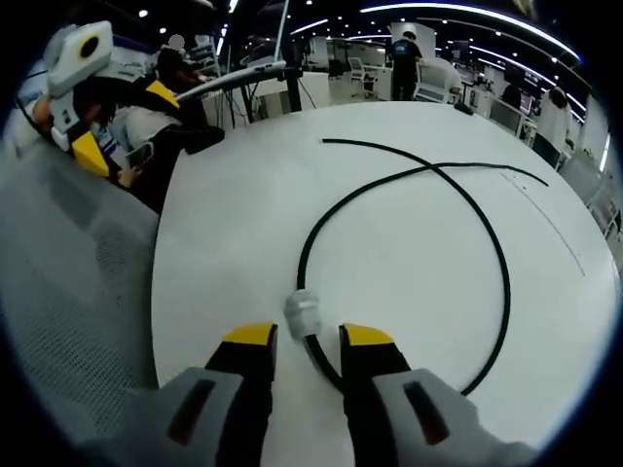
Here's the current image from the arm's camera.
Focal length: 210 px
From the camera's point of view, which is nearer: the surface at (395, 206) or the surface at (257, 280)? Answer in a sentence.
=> Comparing how far the surface at (395, 206) and the surface at (257, 280) are from the camera, the nearer is the surface at (257, 280).
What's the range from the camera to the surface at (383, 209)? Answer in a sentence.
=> The z-distance from the camera to the surface at (383, 209) is 20.8 cm.
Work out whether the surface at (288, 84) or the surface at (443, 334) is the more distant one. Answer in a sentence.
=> Of the two, the surface at (288, 84) and the surface at (443, 334), the farther is the surface at (288, 84).
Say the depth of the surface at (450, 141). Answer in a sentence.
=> In camera coordinates, the surface at (450, 141) has a depth of 33.5 cm.
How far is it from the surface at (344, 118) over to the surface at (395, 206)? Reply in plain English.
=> Straight-line distance, the surface at (344, 118) to the surface at (395, 206): 32.2 cm.
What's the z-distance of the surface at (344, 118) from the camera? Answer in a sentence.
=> Measured from the camera, the surface at (344, 118) is 42.1 cm away.
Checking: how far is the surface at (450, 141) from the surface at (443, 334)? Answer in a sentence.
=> distance from the surface at (450, 141) to the surface at (443, 334) is roughly 40.6 cm
